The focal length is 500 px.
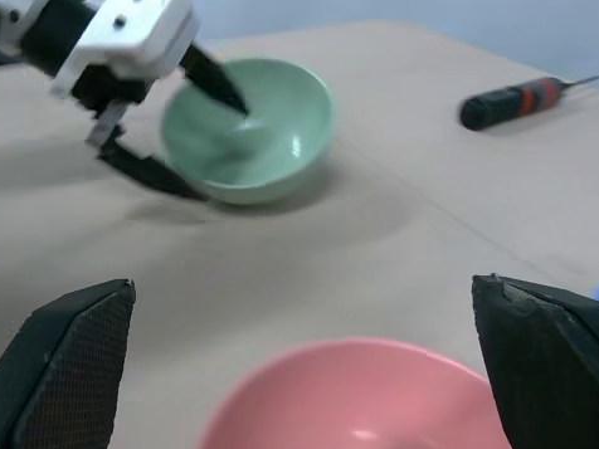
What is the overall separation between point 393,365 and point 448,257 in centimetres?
15.7

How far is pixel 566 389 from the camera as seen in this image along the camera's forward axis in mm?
72

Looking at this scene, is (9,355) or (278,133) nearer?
(9,355)

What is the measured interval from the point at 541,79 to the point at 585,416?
58.7 cm

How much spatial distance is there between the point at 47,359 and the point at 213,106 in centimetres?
35.3

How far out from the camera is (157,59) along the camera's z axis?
0.261 meters

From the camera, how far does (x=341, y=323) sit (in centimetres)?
29.6

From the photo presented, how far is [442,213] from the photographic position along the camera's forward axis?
404mm

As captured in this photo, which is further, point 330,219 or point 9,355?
point 330,219

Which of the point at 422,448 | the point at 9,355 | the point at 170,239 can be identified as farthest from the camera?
the point at 170,239

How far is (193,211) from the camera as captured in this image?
366 mm

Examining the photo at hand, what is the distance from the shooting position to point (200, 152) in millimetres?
383

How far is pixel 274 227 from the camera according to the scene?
0.363 m

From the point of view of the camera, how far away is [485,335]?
0.099 metres

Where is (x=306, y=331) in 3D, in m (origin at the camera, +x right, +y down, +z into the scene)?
(0.004, 0.062, 0.288)

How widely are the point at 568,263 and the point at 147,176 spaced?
29.9cm

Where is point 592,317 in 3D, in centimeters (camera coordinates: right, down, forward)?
(4.3, 1.4, 7.5)

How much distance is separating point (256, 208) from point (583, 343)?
1.043 feet

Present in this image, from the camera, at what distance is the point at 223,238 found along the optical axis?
346 mm

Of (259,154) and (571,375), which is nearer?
(571,375)

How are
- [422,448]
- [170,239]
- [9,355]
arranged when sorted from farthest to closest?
1. [170,239]
2. [422,448]
3. [9,355]

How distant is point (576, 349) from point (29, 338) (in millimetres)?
77

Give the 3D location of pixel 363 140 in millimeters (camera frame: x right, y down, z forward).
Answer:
(61, -81, 490)
